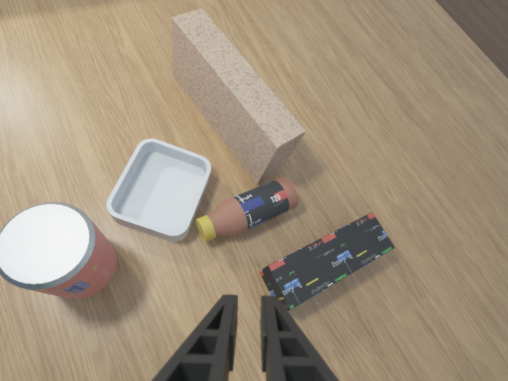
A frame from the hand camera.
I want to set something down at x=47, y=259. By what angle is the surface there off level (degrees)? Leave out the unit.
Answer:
0
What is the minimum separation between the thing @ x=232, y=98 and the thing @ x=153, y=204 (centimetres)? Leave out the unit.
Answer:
4.8
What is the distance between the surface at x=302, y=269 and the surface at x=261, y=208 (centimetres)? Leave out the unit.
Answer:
8.7
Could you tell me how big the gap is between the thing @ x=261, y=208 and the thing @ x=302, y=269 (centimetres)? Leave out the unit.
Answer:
5.1
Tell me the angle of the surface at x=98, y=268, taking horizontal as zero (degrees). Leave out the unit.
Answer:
90
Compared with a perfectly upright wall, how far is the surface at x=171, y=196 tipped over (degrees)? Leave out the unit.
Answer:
90
